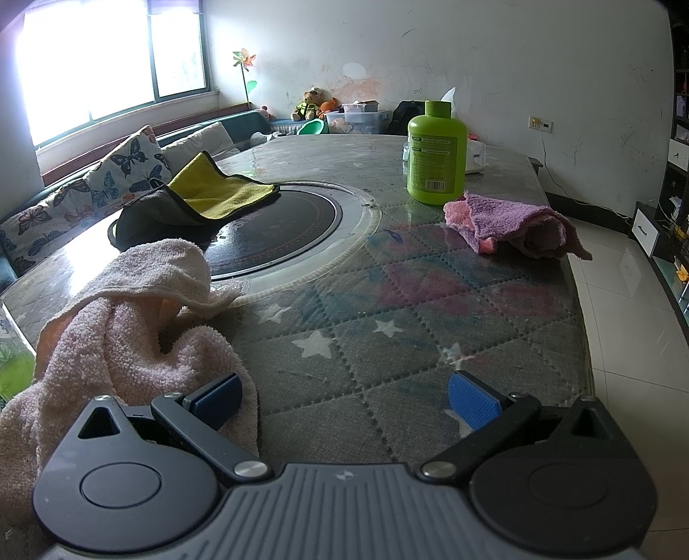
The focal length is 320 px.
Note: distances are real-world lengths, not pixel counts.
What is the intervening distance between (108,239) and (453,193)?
464 millimetres

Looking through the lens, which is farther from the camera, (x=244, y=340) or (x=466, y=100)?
(x=466, y=100)

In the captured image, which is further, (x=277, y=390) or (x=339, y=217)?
(x=339, y=217)

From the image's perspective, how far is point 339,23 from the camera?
5.973 feet

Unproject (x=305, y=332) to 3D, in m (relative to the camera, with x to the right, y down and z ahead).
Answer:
(-0.023, 0.023, 0.194)

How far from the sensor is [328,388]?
159mm

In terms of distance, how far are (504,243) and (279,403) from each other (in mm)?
235

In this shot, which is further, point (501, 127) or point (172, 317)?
point (501, 127)

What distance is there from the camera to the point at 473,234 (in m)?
0.253

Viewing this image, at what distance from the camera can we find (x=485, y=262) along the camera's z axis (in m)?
0.241

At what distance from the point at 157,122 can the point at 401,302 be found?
300.0 cm

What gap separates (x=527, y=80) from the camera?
154.1 centimetres

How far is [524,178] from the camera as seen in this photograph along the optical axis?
1.440ft

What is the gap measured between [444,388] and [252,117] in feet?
9.358

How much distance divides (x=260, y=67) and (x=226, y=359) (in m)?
3.055

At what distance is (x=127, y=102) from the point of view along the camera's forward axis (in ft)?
6.236

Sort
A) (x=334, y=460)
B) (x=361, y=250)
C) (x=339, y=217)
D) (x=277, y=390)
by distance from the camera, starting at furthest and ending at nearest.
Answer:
(x=339, y=217) → (x=361, y=250) → (x=277, y=390) → (x=334, y=460)

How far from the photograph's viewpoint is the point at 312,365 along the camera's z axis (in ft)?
0.565

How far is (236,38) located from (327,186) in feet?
9.855

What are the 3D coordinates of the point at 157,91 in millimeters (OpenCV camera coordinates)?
(-1718, -1892, 2107)

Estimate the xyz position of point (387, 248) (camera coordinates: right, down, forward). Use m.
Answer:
(0.038, -0.041, 0.270)

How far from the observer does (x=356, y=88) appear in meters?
2.139

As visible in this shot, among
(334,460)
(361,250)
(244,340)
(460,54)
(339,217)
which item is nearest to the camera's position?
(334,460)
